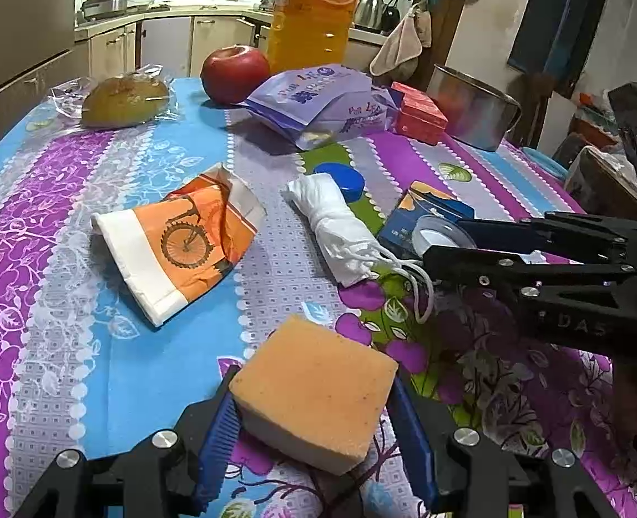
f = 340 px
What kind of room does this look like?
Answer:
A home kitchen
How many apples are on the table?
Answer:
There is one apple.
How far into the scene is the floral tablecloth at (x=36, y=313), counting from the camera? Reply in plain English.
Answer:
It's roughly 12.2 cm from the lens.
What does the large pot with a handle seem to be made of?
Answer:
Shiny metal, perhaps stainless steel
